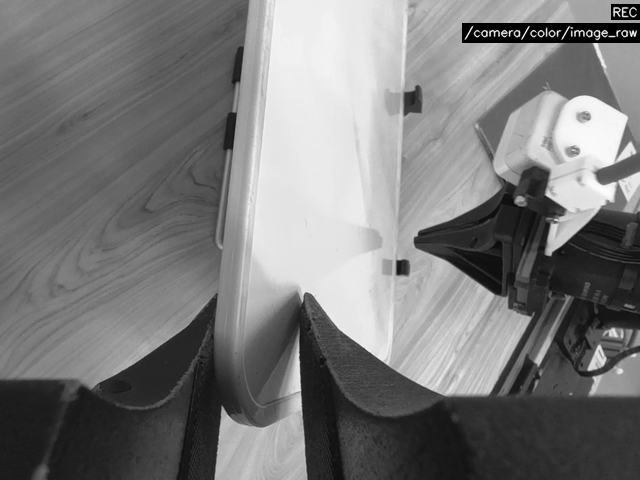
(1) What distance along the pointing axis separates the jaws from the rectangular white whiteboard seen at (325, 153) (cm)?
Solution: 5.6 cm
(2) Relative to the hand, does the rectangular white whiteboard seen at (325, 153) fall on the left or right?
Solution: right
